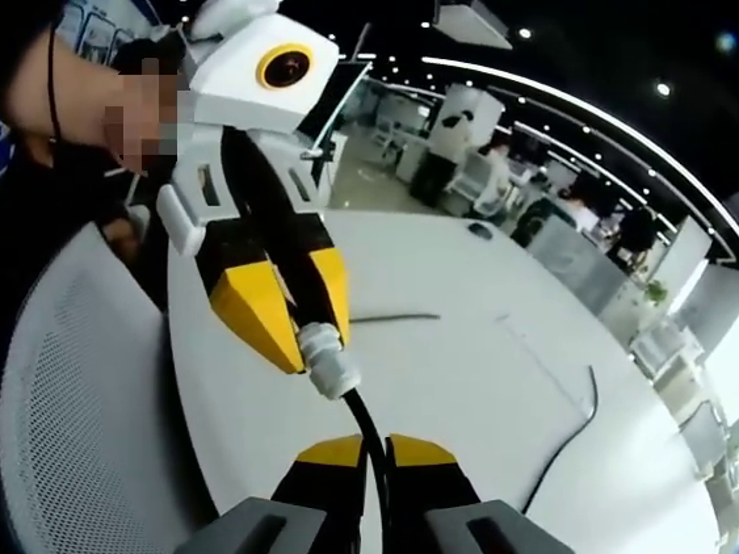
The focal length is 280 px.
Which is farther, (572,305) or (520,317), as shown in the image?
(572,305)

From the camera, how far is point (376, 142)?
4591mm

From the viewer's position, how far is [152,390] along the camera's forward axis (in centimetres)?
21.5

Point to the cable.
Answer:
[374,460]

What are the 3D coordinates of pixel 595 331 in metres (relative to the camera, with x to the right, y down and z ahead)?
(0.775, 0.164, 0.708)

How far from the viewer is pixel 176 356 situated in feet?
0.841

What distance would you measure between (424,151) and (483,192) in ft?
4.658

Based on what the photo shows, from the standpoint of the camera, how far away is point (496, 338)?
0.483 meters

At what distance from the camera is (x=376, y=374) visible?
33.6 centimetres

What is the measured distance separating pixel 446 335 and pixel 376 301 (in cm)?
13.2

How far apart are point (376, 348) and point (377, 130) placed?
5.112 metres

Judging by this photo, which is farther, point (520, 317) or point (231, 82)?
point (520, 317)

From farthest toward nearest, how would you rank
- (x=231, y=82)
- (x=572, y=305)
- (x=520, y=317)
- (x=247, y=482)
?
1. (x=572, y=305)
2. (x=520, y=317)
3. (x=247, y=482)
4. (x=231, y=82)

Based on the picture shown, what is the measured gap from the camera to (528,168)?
314.1cm

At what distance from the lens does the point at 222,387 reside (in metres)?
0.252

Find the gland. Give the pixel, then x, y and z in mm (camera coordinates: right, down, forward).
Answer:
(326, 355), at (-18, 33, 112)

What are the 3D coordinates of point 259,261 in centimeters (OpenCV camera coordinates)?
(-4.5, -0.7, 10.8)

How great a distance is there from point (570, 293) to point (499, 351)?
703mm

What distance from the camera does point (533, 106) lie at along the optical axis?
3654 millimetres
